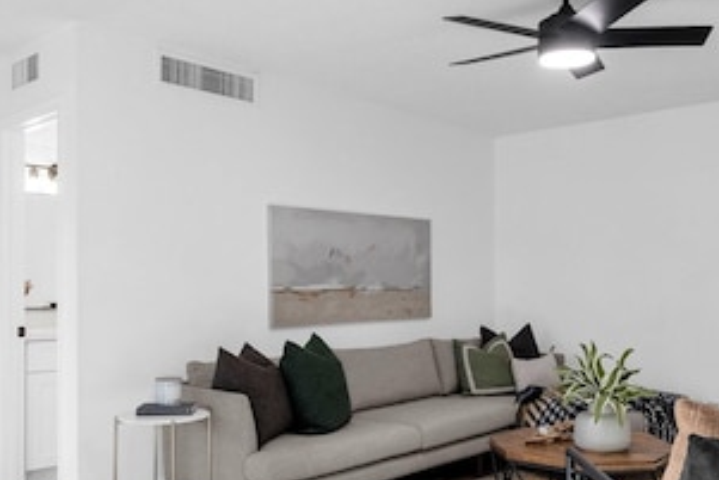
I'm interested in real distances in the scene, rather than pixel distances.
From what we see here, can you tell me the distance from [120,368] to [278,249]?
1.28 m

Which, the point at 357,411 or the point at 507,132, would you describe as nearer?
the point at 357,411

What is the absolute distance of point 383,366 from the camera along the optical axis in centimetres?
490

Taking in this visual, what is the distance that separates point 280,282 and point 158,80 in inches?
55.7

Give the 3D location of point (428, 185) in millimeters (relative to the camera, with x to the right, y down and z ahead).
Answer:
(574, -432, 6012)

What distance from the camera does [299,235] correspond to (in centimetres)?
496

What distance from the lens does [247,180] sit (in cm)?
469

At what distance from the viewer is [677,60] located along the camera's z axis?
4.42 meters

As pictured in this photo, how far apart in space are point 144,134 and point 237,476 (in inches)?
74.8

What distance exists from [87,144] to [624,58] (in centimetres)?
306

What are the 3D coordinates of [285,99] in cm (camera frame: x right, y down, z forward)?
(-46, -90, 494)

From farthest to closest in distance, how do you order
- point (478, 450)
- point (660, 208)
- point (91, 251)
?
point (660, 208) > point (478, 450) > point (91, 251)

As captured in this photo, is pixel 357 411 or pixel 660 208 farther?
pixel 660 208

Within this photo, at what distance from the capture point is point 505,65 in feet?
15.0

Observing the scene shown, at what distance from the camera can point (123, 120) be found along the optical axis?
408cm

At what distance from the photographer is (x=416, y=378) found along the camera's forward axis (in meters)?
5.09

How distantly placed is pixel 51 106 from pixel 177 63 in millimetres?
714

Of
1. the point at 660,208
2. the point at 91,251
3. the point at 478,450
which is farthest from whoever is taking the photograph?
the point at 660,208

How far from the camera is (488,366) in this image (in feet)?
17.4

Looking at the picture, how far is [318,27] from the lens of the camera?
13.1 feet

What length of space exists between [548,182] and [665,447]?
3307 mm

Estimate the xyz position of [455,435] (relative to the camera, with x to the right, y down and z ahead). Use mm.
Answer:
(596, 1213, 4459)

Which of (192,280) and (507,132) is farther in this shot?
(507,132)
